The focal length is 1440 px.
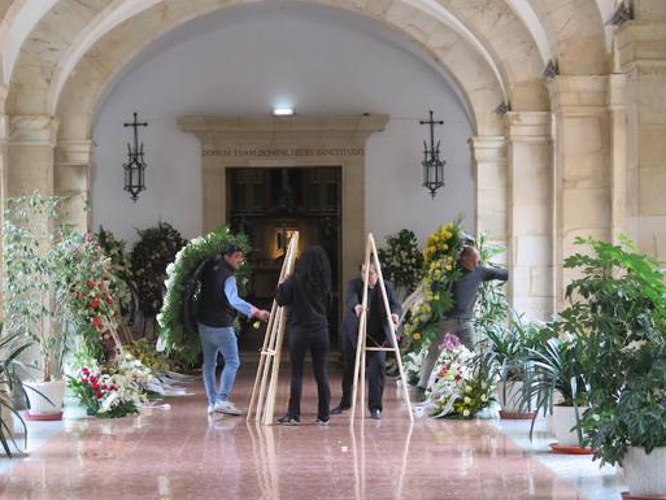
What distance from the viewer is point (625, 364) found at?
26.1 feet

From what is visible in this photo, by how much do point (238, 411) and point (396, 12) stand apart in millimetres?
6968

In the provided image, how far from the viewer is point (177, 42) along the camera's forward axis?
20.6 m

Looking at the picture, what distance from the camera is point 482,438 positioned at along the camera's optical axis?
10911 mm

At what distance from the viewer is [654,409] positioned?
769 cm

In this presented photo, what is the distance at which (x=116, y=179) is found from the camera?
68.3 feet

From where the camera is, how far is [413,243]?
804 inches

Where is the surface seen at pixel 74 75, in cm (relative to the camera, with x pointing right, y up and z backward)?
(-323, 217, -1800)

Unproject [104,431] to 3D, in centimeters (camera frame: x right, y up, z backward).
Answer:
(-182, -145, -1146)

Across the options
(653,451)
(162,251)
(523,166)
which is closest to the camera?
(653,451)

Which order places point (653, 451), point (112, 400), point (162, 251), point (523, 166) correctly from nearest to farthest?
point (653, 451) → point (112, 400) → point (523, 166) → point (162, 251)

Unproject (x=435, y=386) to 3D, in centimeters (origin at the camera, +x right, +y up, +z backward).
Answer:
(91, -121, -1286)

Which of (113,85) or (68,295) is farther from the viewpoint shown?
(113,85)

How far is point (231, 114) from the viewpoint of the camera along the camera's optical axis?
68.2ft

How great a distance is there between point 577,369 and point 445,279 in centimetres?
510

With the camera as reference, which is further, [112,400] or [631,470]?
[112,400]

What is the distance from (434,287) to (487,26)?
11.1 ft

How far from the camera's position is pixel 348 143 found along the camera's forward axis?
2087 cm

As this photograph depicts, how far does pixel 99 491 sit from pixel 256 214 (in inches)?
543

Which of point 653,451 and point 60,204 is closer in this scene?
point 653,451

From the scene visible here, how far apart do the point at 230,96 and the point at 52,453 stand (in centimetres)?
1133

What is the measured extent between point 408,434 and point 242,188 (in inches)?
440

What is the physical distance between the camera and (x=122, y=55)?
1802cm
